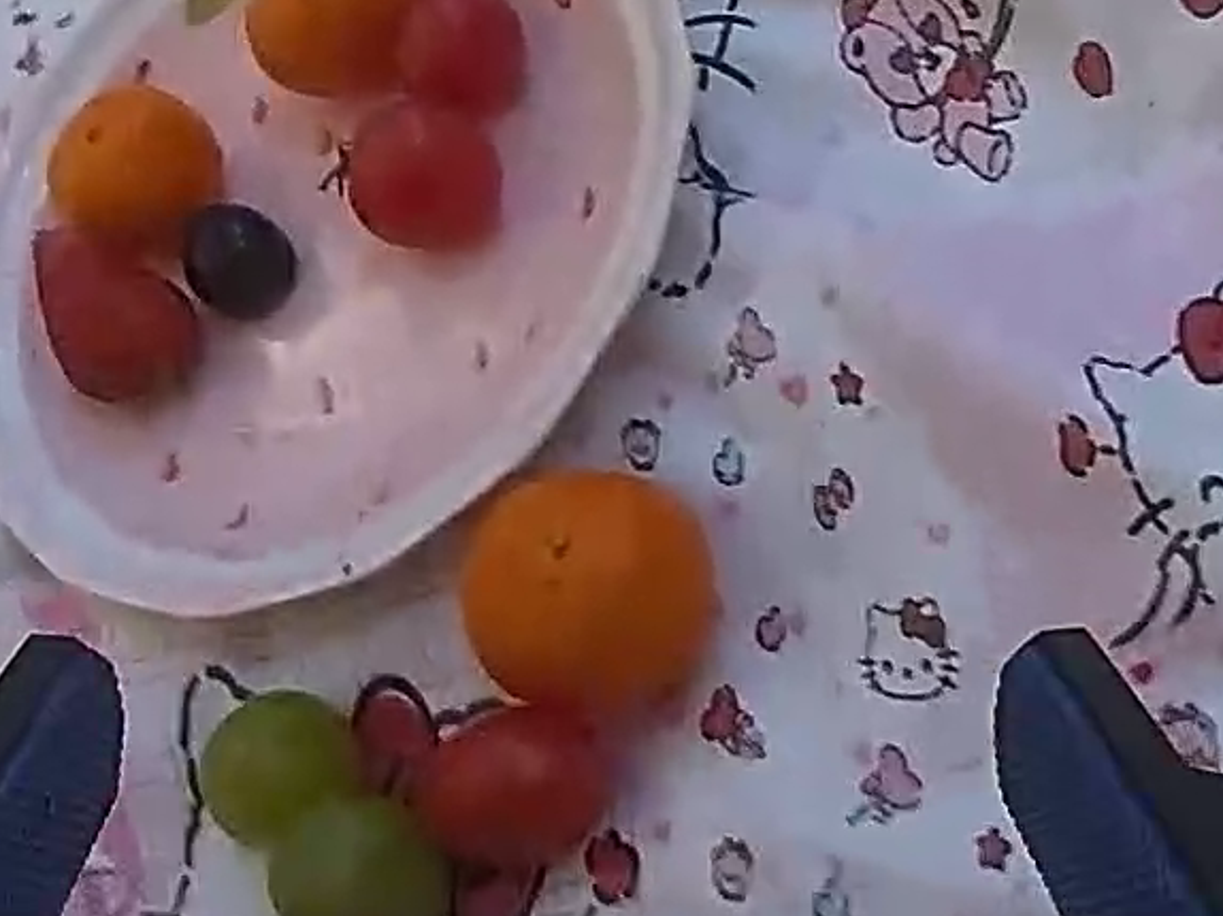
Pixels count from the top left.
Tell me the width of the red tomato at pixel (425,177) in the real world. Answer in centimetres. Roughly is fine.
3 centimetres
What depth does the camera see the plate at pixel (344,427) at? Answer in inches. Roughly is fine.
11 inches
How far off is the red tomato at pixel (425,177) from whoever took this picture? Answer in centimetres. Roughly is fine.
27 centimetres
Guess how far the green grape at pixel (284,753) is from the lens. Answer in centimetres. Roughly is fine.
23 centimetres
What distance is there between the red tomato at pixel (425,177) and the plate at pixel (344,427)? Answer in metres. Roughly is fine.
0.06 metres
